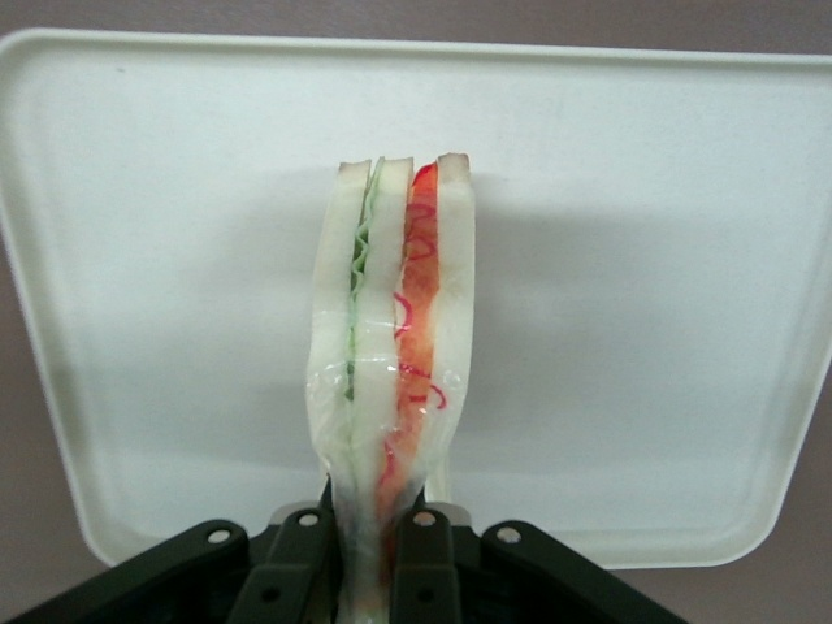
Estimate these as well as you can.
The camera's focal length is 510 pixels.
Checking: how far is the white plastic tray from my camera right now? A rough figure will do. 25 centimetres
